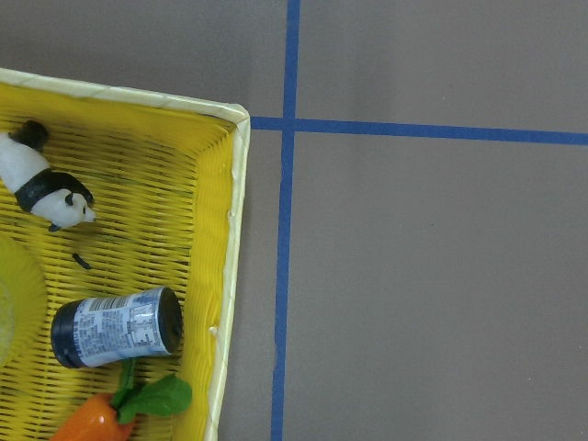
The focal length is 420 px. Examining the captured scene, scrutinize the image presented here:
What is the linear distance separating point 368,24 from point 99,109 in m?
0.216

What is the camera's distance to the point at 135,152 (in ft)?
1.070

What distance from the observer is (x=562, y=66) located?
0.359 metres

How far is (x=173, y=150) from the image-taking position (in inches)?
12.71

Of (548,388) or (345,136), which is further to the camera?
(548,388)

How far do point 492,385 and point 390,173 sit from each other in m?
0.211

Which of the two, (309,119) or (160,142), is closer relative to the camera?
(160,142)

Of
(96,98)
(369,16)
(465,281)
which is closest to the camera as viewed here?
(96,98)

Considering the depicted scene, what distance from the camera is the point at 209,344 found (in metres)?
0.289

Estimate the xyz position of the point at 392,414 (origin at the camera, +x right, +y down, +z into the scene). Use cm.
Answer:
(8.6, 17.1, 36.9)

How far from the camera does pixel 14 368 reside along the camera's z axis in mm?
333

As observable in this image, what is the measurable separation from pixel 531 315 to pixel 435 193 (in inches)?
5.58

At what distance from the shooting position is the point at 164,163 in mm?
328

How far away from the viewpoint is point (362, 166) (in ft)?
1.152

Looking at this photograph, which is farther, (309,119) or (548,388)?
(548,388)

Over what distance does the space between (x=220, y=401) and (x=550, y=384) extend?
0.299 meters

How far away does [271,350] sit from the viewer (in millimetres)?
355

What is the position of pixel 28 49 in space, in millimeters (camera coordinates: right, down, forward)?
(-202, -130, 322)

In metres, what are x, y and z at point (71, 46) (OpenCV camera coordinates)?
(-0.171, -0.133, 0.324)

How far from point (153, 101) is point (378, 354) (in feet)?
0.878

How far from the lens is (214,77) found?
13.20 inches

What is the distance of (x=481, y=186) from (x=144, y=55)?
29.6 cm

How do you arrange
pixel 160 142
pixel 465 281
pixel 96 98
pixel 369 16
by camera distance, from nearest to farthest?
pixel 96 98
pixel 160 142
pixel 369 16
pixel 465 281
